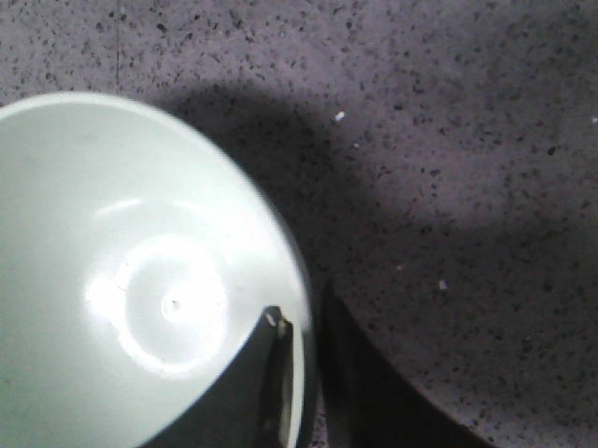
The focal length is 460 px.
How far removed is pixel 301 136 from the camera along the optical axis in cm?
16.2

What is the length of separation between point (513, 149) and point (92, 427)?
165mm

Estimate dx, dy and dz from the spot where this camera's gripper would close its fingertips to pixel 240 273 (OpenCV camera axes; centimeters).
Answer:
(-2.1, -1.2, 3.7)

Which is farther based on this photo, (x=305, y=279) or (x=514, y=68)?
(x=514, y=68)

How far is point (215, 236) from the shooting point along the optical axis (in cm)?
15.6

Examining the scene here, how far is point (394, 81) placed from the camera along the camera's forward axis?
6.06 inches

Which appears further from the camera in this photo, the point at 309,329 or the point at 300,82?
the point at 300,82

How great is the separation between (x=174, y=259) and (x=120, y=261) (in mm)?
20

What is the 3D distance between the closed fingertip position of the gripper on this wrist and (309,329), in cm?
1.1

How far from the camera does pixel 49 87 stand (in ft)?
0.62

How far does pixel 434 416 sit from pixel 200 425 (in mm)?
34

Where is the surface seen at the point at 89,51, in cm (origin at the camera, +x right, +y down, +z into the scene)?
(-8.2, -6.4, 18.4)

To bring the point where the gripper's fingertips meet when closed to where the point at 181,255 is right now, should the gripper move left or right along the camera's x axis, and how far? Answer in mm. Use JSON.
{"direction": "left", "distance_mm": 43}

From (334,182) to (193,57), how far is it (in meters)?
0.07

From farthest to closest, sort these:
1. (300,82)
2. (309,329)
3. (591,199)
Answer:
(300,82) > (591,199) > (309,329)

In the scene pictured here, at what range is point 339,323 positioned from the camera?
9.9 centimetres

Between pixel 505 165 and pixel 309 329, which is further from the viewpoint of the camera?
pixel 505 165

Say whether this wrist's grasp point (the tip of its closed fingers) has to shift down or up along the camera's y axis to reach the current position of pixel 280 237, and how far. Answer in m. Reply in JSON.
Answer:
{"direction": "up", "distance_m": 0.026}

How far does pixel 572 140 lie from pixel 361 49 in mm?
72

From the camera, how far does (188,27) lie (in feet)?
0.57

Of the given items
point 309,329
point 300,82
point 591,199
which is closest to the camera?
point 309,329

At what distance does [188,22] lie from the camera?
172 millimetres

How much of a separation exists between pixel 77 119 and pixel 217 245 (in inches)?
2.27

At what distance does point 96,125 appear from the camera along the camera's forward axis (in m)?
0.13

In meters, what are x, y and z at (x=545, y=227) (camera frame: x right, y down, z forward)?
(0.077, 0.004, 0.143)

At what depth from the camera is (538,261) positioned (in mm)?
144

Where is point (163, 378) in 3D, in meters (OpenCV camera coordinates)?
(-0.047, 0.059, 0.164)
